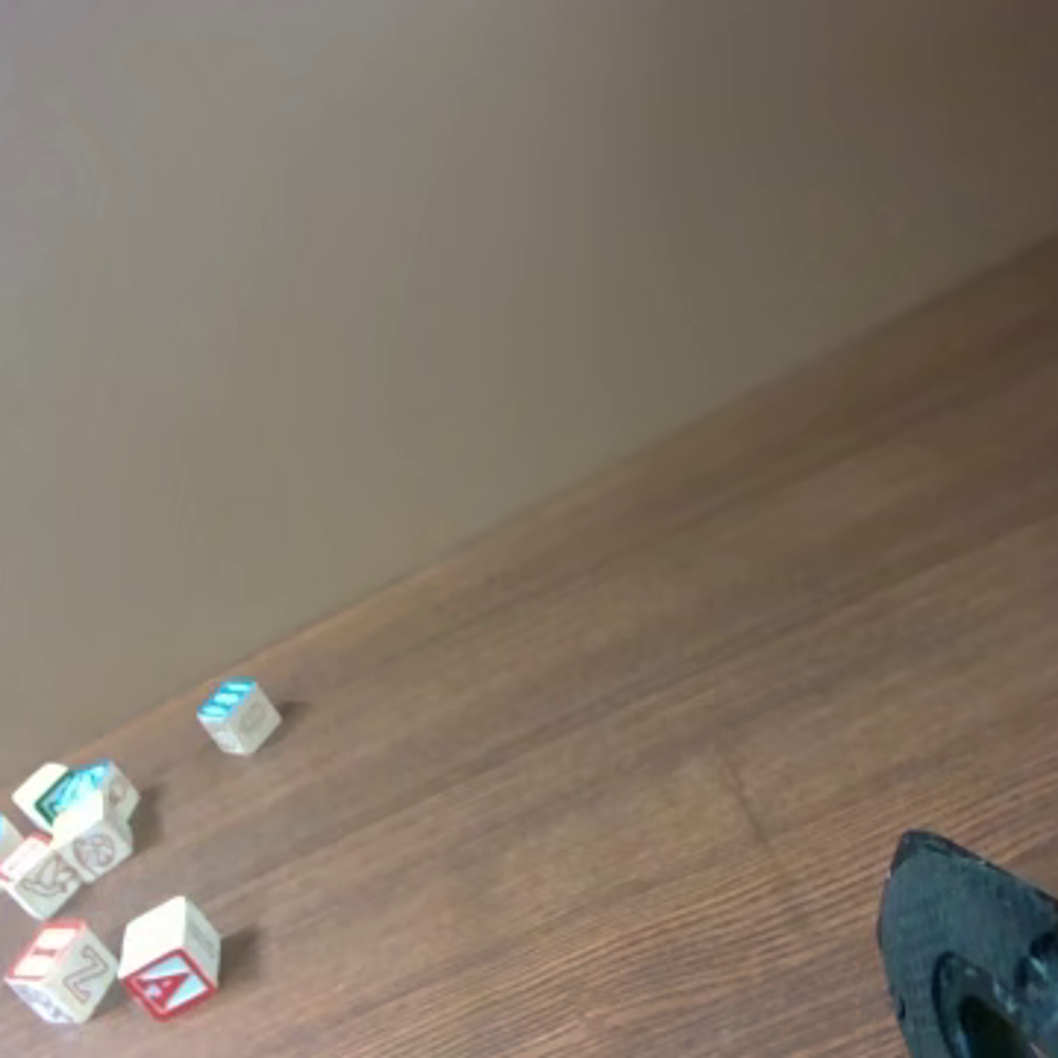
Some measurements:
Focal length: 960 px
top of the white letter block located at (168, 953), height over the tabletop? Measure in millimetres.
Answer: 30
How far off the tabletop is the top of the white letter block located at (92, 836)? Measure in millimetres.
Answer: 28
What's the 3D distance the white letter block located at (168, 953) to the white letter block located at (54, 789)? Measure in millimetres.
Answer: 215
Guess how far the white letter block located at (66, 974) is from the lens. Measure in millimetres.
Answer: 412
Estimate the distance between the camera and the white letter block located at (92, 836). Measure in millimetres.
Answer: 503
